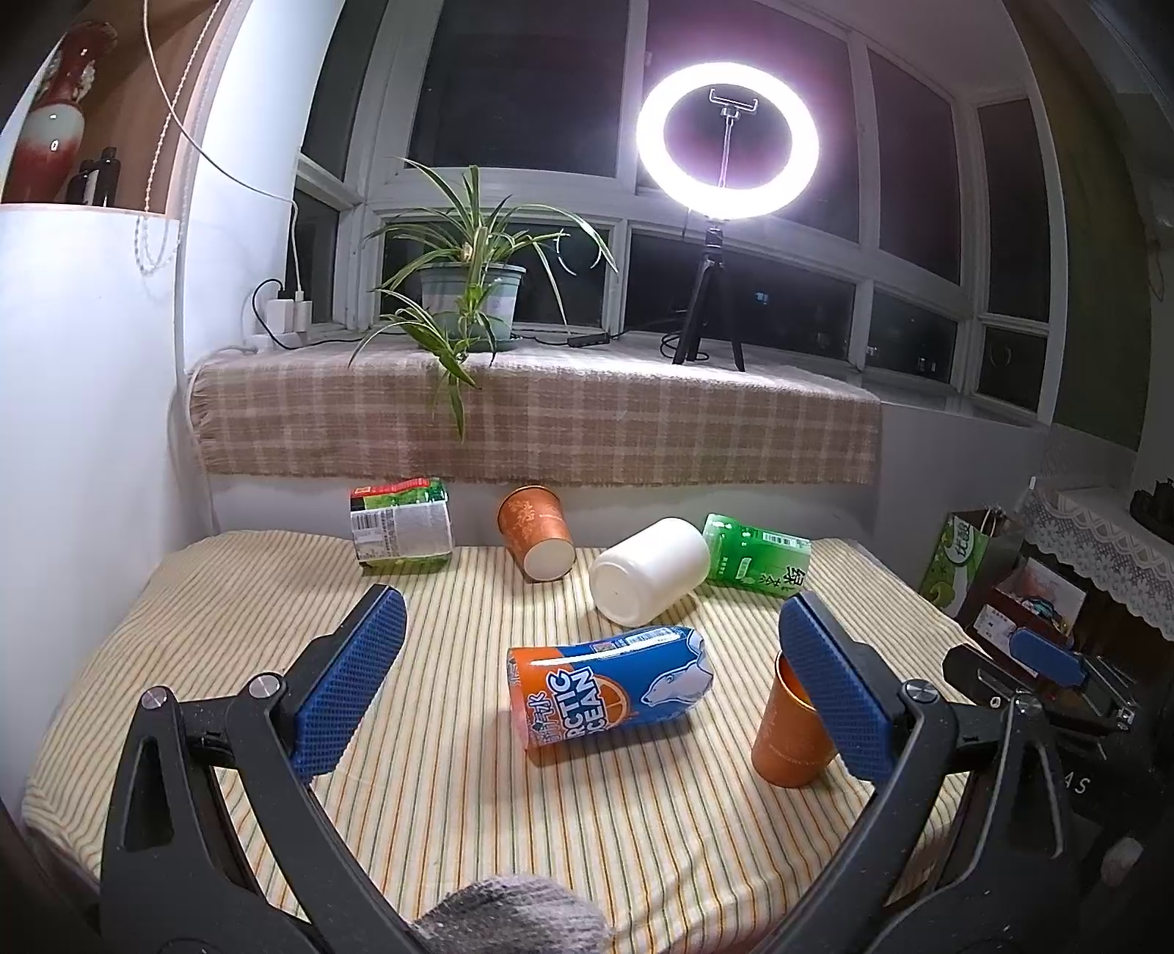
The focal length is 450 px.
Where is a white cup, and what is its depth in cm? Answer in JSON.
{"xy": [650, 573], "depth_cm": 35.3}
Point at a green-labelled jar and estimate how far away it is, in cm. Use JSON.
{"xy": [402, 529], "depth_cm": 39.3}
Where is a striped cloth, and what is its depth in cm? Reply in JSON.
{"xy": [456, 770], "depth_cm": 22.0}
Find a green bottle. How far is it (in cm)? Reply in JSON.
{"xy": [759, 561], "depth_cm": 41.8}
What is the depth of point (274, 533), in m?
0.441
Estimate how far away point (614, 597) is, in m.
0.369
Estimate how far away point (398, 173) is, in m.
0.963
